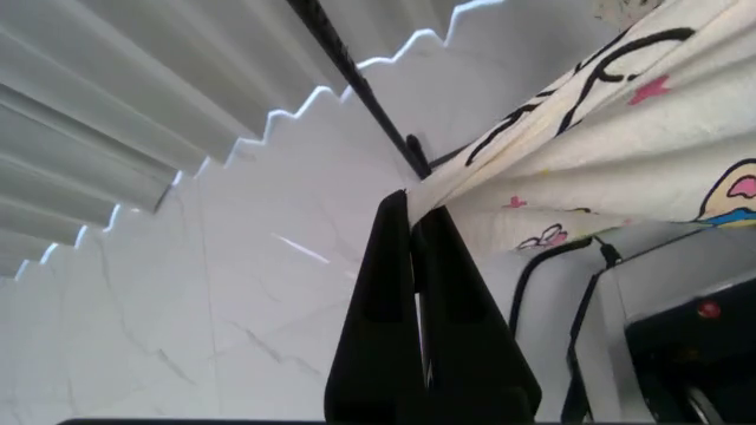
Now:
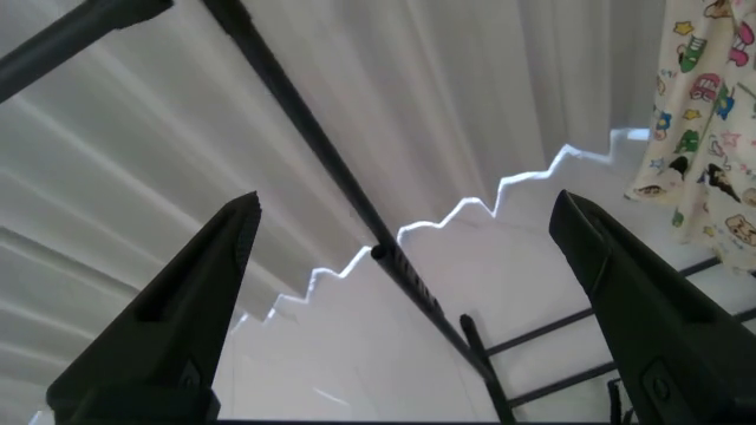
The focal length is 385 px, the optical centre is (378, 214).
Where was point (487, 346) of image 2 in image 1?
[430, 160]
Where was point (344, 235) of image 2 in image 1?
[295, 70]
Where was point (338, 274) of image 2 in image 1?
[293, 115]
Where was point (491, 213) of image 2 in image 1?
[443, 42]
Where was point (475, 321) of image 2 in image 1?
[420, 141]
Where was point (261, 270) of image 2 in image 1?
[215, 108]
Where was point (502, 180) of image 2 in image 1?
[456, 8]
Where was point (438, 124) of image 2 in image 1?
out of view
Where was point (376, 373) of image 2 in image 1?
[331, 195]
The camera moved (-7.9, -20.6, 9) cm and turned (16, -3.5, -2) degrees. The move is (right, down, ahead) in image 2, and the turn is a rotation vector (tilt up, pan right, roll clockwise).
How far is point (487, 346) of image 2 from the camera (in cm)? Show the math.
Same point in image 1: (430, 160)
Lens distortion: small
Corrected for the turn = (430, 160) rotated by (-16, 3.5, 2) degrees = (454, 271)
Shift in y = 271 − 346 = -75 px
Pixels from centre = 271 − 214 = 57 px
Depth = (focal length × move down − pixels from centre × move ahead) ÷ shift = (385 × (-20.6) − 57 × 9) ÷ (-75) = (-7931 − 513) ÷ (-75) = -8444 ÷ (-75) = 112.6 cm
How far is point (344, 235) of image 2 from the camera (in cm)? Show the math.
Same point in image 1: (295, 70)
Lens distortion: small
Corrected for the turn = (295, 70) rotated by (-16, 3.5, 2) degrees = (327, 182)
Shift in y = 182 − 235 = -53 px
Pixels from centre = 182 − 214 = -32 px
Depth = (focal length × move down − pixels from centre × move ahead) ÷ shift = (385 × (-20.6) − (-32) × 9) ÷ (-53) = (-7931 − (-288)) ÷ (-53) = -7643 ÷ (-53) = 144.2 cm
